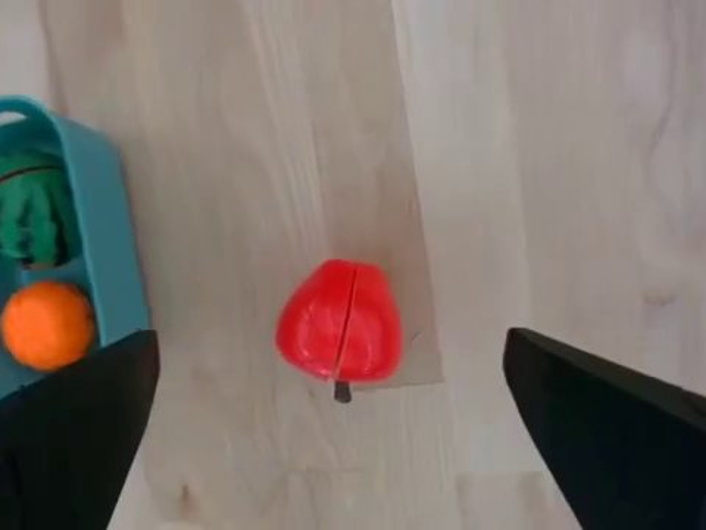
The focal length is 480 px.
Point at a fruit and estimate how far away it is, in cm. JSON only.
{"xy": [340, 324], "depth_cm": 20.6}
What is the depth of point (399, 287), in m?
0.24
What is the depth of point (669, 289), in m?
0.21
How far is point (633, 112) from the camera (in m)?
0.21
